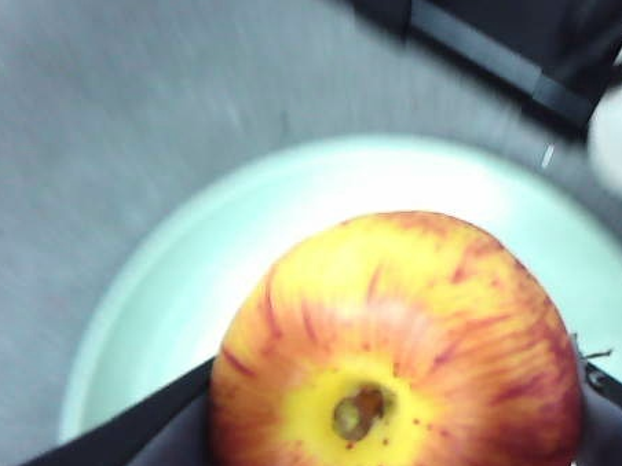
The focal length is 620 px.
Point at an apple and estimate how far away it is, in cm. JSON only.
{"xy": [394, 389], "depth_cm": 9.8}
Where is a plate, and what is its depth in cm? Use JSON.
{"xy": [164, 314], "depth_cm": 21.5}
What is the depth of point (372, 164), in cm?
22.3
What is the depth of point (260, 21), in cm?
25.9
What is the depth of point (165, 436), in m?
0.10
